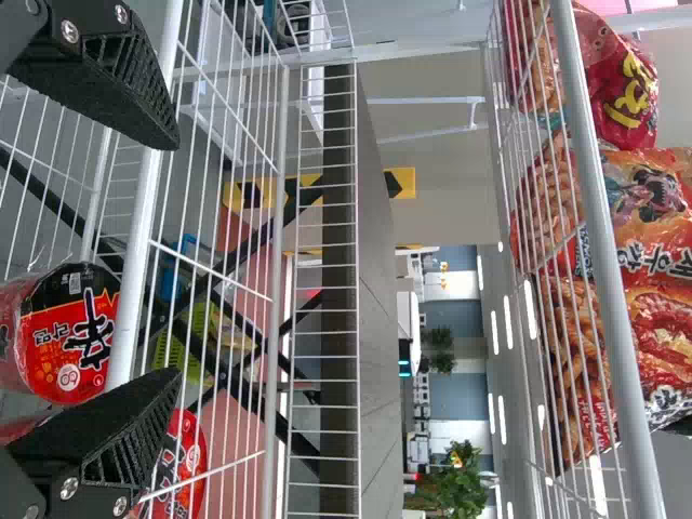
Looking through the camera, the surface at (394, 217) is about 193.6 centimeters away.
